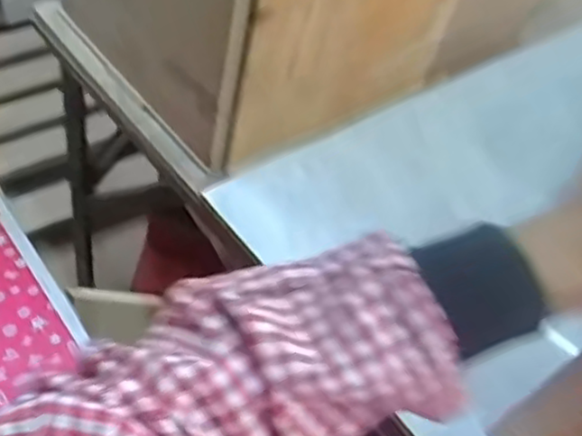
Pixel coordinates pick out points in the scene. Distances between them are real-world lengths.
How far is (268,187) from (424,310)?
44.5cm

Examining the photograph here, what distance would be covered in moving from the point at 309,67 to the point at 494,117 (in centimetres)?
28.7

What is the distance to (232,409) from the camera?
0.282 metres

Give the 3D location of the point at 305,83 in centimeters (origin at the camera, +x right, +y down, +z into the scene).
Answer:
(1.1, -13.2, 71.5)

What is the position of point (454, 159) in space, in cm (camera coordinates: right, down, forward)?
(17.0, -6.3, 82.7)

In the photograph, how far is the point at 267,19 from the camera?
62.8 cm

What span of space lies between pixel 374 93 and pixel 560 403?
38.7cm

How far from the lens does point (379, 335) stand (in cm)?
29.0

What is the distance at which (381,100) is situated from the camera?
2.703 ft

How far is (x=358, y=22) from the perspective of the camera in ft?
2.337

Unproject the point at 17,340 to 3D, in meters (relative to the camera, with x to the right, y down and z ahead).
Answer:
(-0.347, 0.158, 0.856)

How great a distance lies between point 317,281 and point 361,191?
0.463 m

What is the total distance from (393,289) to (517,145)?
61.7cm

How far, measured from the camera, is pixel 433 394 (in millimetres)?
293

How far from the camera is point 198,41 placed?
0.658 metres

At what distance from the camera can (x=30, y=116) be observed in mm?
1444

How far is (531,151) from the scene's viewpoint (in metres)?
0.865
